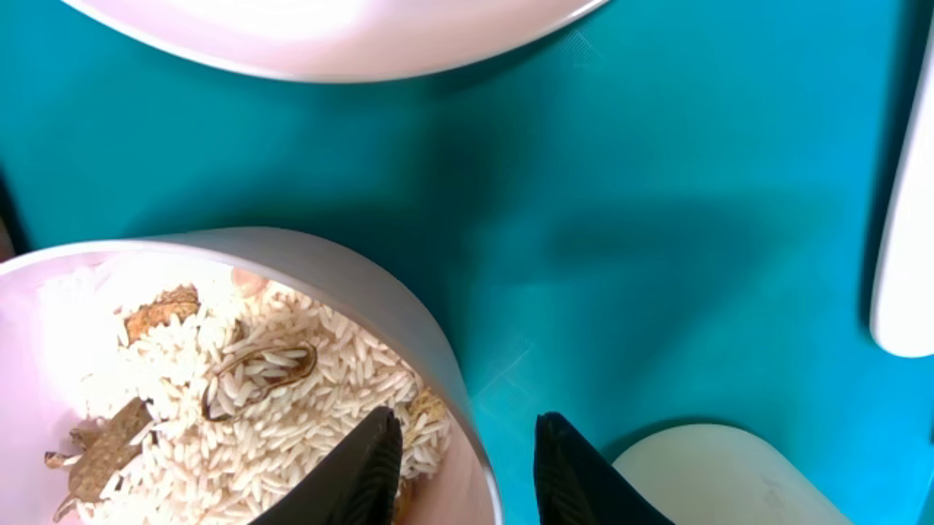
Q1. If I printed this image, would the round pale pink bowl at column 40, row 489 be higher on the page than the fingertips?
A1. nope

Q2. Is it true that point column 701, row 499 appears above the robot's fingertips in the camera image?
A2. nope

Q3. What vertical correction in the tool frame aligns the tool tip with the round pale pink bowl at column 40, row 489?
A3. down by 2.6 cm

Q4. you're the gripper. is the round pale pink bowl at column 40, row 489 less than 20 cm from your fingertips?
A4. yep

